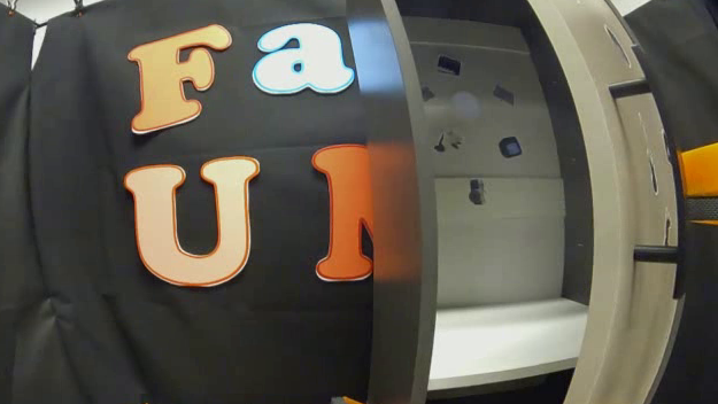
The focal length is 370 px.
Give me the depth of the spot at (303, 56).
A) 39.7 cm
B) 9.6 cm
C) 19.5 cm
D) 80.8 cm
D) 80.8 cm
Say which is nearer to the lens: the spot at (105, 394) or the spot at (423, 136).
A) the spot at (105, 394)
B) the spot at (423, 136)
B) the spot at (423, 136)
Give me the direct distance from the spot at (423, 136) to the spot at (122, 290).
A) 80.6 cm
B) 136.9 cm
A) 80.6 cm
